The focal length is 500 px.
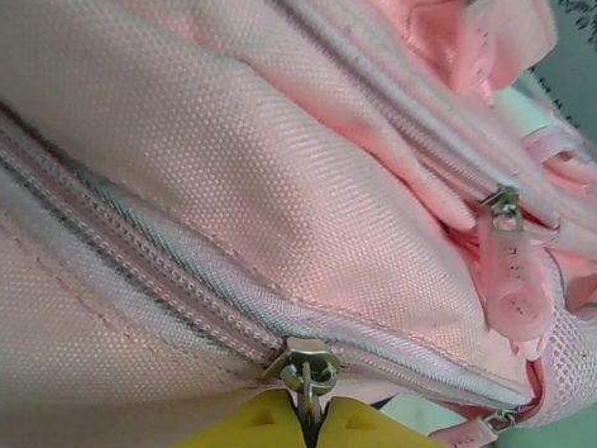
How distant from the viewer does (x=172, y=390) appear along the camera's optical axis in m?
0.08

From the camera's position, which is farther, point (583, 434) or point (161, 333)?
point (583, 434)

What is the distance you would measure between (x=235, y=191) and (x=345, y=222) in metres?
0.02

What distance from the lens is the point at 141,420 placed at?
0.09 metres

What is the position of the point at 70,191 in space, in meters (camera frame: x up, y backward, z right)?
(0.005, -0.072, -0.033)

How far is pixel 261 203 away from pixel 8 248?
0.04 metres

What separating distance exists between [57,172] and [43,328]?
23 mm

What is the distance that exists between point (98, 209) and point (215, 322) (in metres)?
0.02

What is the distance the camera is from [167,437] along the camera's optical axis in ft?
0.30

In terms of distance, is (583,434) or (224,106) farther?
(583,434)

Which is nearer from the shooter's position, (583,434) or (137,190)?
(137,190)

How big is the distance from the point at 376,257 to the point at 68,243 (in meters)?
0.05

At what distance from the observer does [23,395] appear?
3.07 inches

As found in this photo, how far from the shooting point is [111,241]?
0.07 meters

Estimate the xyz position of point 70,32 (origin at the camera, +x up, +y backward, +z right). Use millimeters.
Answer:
(24, -63, -28)

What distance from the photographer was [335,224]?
0.258 ft

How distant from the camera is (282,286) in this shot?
7.8 cm

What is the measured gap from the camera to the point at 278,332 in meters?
0.08

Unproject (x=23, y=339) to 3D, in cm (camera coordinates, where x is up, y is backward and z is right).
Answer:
(-1.7, -7.4, -4.1)

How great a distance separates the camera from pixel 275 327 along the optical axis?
3.09 inches
